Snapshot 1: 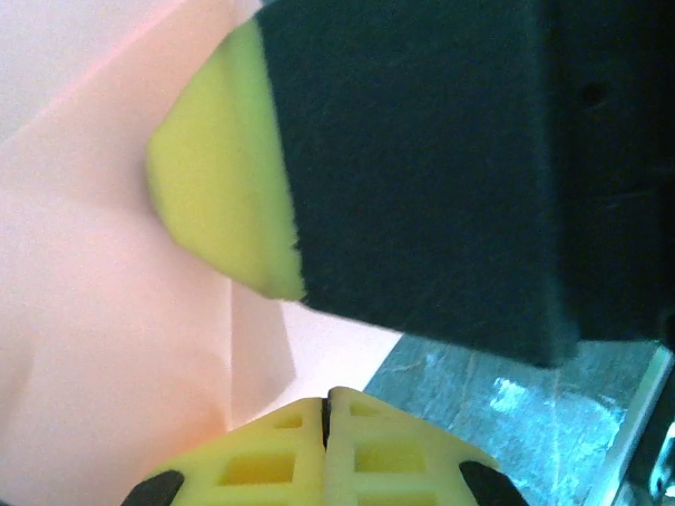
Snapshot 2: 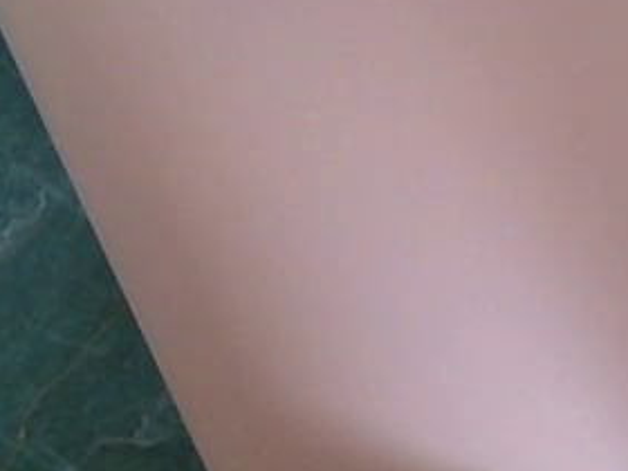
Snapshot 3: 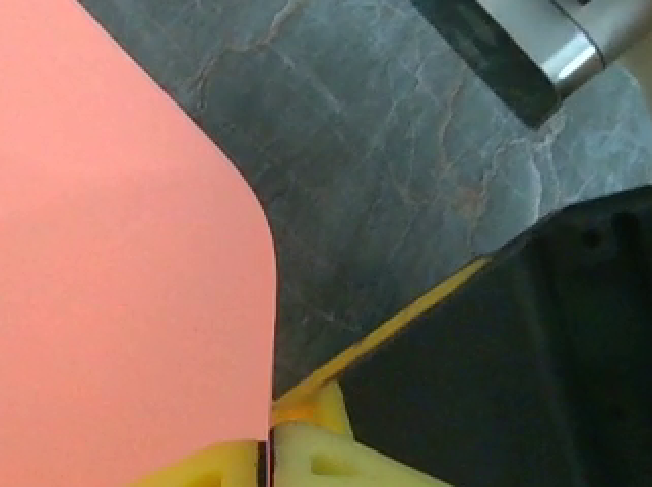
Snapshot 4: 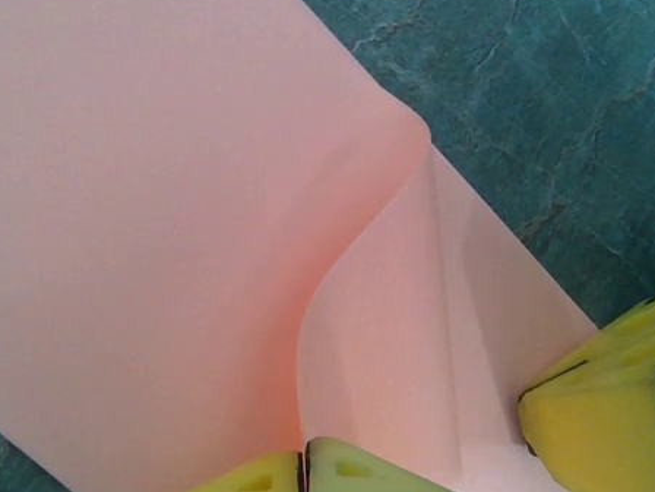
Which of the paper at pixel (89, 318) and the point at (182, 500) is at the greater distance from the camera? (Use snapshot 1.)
The paper at pixel (89, 318)
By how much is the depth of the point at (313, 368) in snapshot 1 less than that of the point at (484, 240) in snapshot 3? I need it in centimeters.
11.0 cm
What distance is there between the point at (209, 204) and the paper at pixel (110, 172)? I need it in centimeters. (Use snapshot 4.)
1.8 cm
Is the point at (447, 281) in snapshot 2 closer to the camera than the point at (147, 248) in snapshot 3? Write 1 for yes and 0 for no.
1
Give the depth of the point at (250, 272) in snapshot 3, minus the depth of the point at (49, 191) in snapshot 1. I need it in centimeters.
9.8 cm
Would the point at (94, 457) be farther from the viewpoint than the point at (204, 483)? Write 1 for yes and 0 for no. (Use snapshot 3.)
1
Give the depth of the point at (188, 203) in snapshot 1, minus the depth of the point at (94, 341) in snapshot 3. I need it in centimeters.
-8.1 cm
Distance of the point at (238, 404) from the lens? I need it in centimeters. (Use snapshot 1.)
9.7 cm
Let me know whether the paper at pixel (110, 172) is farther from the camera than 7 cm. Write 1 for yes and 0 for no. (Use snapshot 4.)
1
